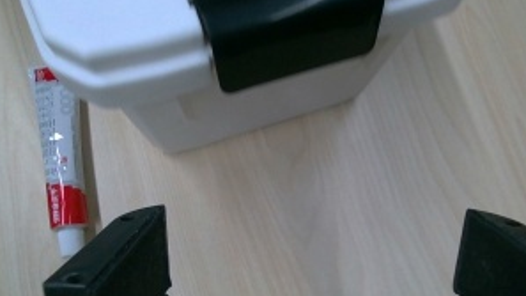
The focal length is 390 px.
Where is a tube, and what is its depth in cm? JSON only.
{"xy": [59, 153], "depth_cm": 24.5}
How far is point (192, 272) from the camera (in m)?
0.257
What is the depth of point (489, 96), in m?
0.301
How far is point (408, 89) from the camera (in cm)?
29.5
